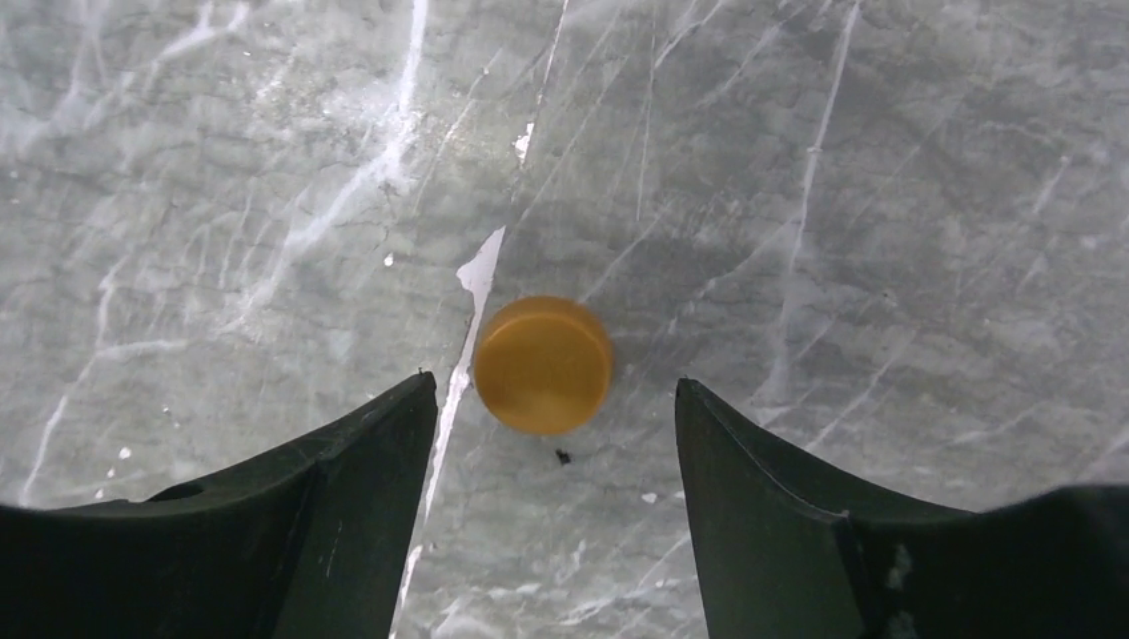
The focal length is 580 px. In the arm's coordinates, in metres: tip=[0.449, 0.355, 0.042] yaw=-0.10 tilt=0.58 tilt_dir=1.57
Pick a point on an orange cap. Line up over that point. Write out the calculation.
Orange cap: at (542, 358)
Going straight down, the gripper lands at: (557, 370)
Gap right in the picture ≈ -0.004 m
Gap up in the picture ≈ 0.004 m
Picture right, in the arm's axes = (cos(yaw), sin(yaw)) = (cos(-0.10), sin(-0.10)) = (0.995, -0.100)
Picture up, in the arm's axes = (-sin(yaw), cos(yaw)) = (0.100, 0.995)
Move = gap right · picture right + gap up · picture up = -0.004 · (0.995, -0.100) + 0.004 · (0.100, 0.995) = (-0.004, 0.004) m
Goal = tip + move = (0.449, 0.355) + (-0.004, 0.004) = (0.445, 0.359) m
Distance to move = √((-0.004)² + 0.004²) = 0.006 m
Lined up to begin with (within 0.02 m)? 0.006 < 0.02, so yes
